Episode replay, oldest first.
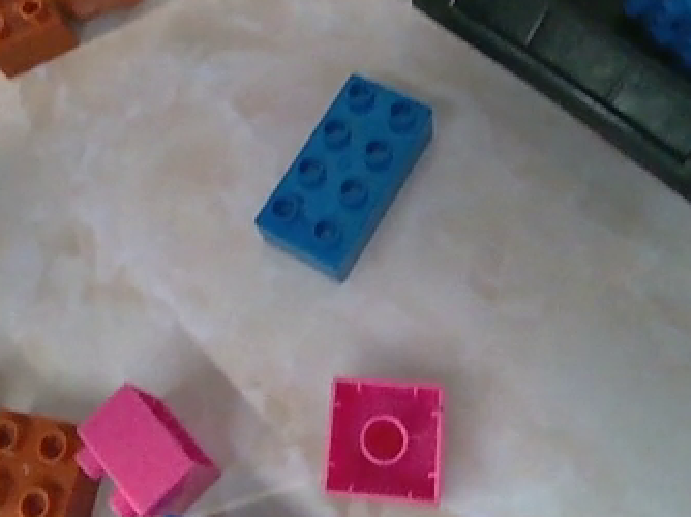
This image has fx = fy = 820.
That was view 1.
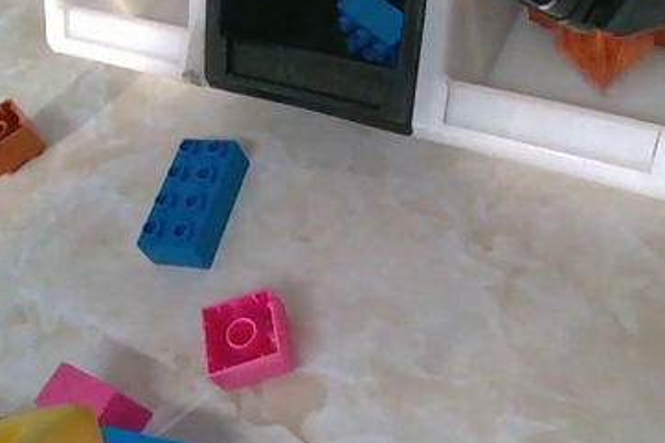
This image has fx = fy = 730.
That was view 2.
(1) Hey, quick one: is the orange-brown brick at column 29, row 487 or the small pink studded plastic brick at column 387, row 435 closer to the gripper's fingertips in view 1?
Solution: small pink studded plastic brick
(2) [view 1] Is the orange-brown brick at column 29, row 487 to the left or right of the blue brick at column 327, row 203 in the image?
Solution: left
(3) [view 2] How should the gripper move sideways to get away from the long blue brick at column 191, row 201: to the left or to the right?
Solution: right
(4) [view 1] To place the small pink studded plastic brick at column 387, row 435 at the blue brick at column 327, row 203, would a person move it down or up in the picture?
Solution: up
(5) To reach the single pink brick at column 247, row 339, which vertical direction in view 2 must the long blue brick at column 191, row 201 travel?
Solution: down
